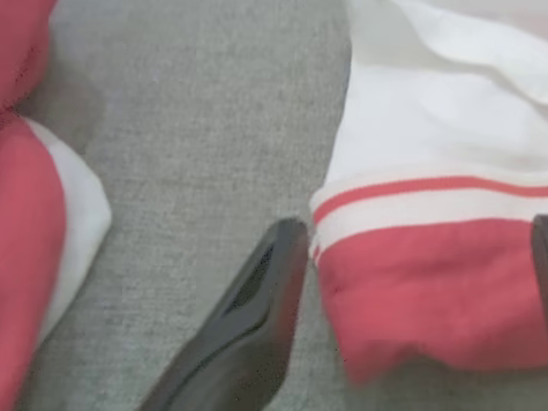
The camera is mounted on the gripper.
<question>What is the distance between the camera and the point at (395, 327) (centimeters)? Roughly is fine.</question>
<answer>Its depth is about 11 cm.</answer>
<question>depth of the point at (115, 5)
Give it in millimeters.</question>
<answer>It's about 227 mm away.</answer>
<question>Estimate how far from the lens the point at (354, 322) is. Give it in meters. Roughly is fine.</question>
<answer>I'd estimate 0.11 m.</answer>
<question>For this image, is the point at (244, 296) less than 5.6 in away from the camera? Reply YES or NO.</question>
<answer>YES</answer>
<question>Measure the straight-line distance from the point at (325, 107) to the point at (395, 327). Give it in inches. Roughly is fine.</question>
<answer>It comes to 4 in.</answer>
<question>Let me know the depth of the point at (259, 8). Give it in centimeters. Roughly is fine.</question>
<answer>It's 23 cm away.</answer>
